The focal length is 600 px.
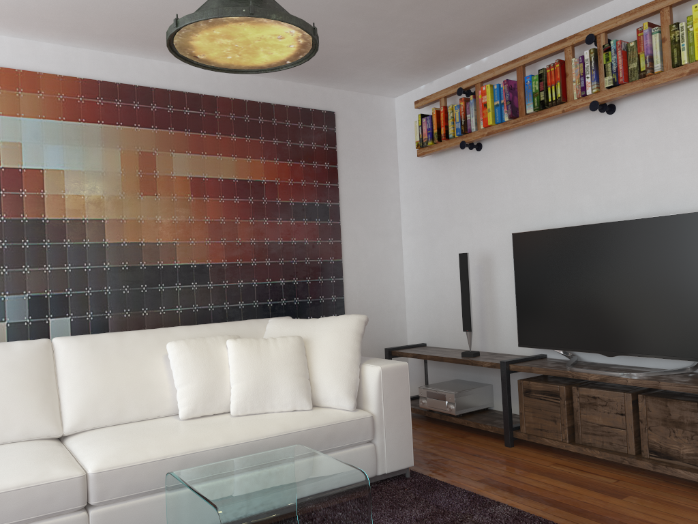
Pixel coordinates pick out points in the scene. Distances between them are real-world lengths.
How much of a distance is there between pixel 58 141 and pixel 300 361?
1.96 metres

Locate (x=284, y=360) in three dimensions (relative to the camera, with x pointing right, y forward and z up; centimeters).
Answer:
(-32, 298, -49)

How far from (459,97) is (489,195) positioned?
78 cm

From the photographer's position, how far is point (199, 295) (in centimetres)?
396

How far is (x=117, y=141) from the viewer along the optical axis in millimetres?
3723

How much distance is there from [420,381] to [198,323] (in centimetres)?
185

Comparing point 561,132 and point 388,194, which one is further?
point 388,194

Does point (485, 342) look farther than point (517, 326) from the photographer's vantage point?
Yes

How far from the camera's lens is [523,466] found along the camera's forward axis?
3.21 m

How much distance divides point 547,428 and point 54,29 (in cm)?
353

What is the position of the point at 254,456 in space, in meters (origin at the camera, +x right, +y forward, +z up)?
(-0.37, 2.39, -0.77)

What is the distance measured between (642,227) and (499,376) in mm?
1501

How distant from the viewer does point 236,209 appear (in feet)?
13.6

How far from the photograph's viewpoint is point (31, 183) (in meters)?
3.45

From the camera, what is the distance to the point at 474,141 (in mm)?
4096

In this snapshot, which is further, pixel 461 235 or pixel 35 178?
pixel 461 235

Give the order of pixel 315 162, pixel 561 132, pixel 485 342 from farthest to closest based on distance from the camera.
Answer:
pixel 315 162 > pixel 485 342 > pixel 561 132

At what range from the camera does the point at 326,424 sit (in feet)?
9.17

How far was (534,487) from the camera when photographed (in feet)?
9.48

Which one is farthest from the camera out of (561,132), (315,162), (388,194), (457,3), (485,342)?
(388,194)

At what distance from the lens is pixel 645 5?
9.99ft

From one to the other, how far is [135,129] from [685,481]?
359 centimetres

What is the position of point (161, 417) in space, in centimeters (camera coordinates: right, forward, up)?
(-91, 292, -75)
